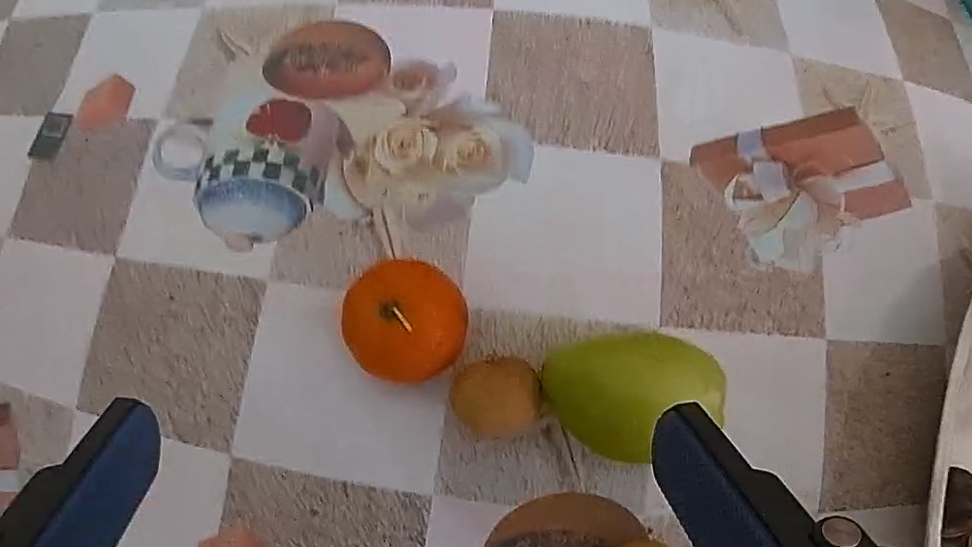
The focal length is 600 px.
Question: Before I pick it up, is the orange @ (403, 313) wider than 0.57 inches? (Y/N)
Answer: Y

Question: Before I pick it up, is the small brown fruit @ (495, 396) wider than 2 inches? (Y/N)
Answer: N

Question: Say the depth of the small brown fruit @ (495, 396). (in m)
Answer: 0.158 meters

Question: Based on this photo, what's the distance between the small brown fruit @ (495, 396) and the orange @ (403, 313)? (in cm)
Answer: 3.4 centimeters

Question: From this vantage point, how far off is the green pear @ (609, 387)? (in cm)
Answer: 14.6 centimeters

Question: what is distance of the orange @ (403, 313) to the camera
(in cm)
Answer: 16.4 centimeters

